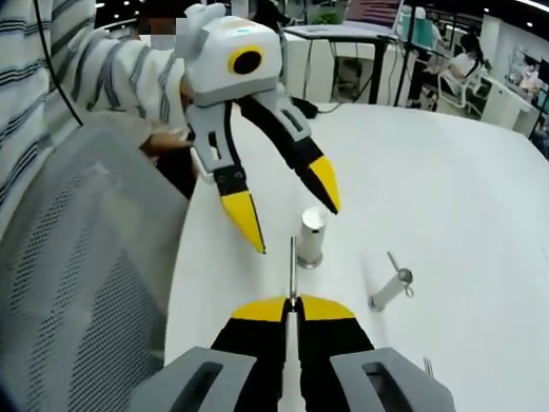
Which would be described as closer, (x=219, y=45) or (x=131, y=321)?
(x=219, y=45)

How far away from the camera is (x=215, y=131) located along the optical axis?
164 millimetres

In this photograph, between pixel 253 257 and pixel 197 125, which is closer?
pixel 197 125

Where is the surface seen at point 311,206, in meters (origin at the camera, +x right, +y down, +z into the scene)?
(0.043, 0.000, 0.259)

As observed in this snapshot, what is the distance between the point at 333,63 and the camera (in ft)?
5.090

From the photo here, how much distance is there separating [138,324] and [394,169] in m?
0.384

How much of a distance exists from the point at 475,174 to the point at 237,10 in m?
5.766

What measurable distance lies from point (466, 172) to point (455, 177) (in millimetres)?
44

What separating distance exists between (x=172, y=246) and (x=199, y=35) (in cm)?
21.8

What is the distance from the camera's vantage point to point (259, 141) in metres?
0.355

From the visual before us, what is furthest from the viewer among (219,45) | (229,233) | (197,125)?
(229,233)

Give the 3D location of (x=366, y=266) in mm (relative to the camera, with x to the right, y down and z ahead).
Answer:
(90, 60, 202)

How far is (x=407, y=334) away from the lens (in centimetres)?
15.0

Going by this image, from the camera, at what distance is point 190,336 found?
0.164 metres

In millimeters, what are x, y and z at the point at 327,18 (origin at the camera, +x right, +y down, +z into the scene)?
(643, -2409, 2062)

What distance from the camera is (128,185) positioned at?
205 mm

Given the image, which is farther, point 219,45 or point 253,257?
point 253,257

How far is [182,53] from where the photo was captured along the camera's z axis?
0.427ft

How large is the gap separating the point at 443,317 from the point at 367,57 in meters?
1.957

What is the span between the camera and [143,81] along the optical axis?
19.7 cm

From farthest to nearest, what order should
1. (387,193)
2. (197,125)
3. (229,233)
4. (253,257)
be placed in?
(387,193)
(229,233)
(253,257)
(197,125)

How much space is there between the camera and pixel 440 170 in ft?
0.964

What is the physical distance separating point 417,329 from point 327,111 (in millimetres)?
418
